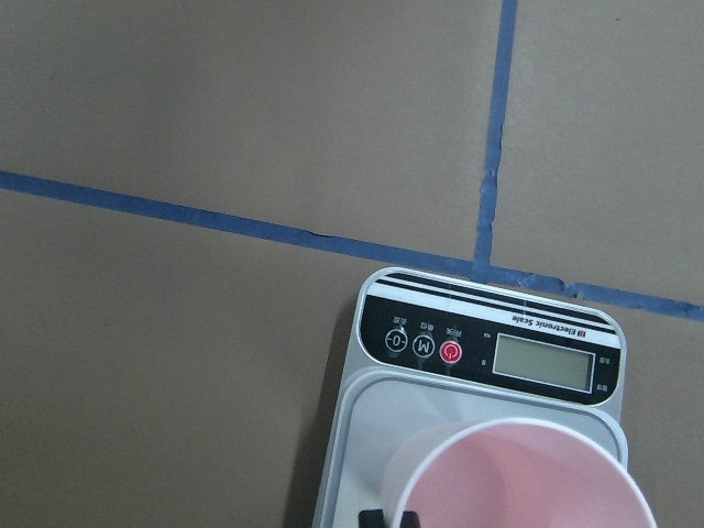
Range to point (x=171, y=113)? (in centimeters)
Roughly 30 cm.

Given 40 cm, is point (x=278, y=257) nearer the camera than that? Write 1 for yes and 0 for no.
1

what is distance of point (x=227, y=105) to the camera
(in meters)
Roughly 0.30 m.

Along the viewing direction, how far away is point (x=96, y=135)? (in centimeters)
Roughly 29 cm.

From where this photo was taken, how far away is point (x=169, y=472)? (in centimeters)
Roughly 27 cm.

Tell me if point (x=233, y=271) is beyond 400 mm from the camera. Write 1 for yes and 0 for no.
0

